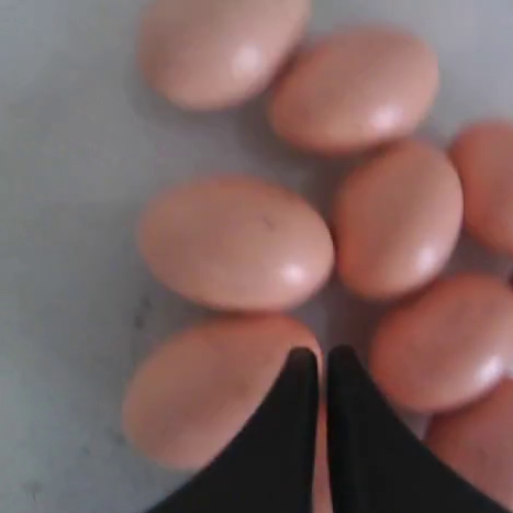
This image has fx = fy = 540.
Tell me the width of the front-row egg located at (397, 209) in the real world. About 41 millimetres.
